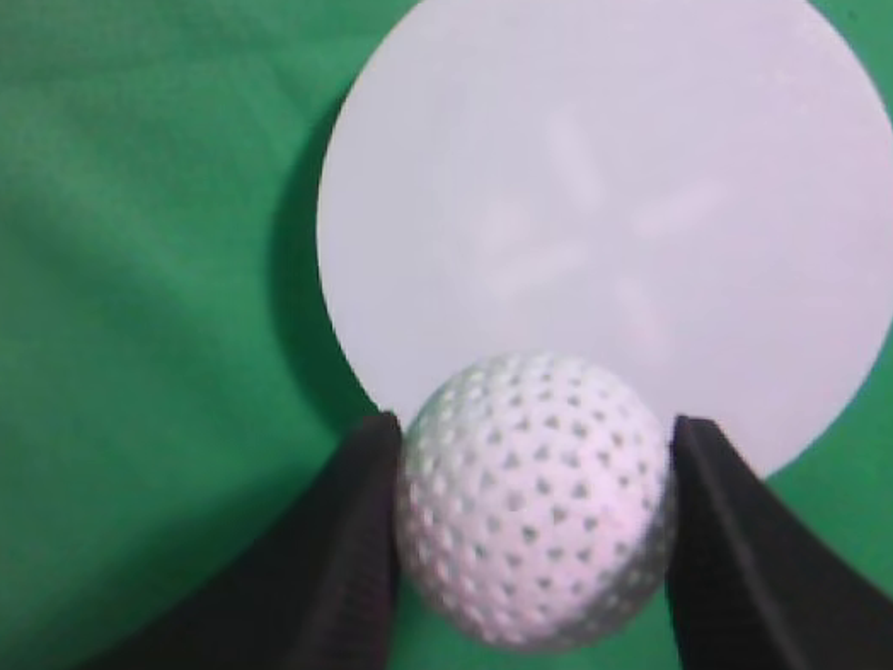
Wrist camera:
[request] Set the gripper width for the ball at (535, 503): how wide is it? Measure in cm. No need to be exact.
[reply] 3cm
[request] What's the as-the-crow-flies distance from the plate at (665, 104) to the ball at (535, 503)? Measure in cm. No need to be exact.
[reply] 10cm
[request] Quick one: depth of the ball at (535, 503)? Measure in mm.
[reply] 100mm
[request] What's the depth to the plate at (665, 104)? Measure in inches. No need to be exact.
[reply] 7in
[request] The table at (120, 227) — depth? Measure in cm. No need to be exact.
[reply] 21cm
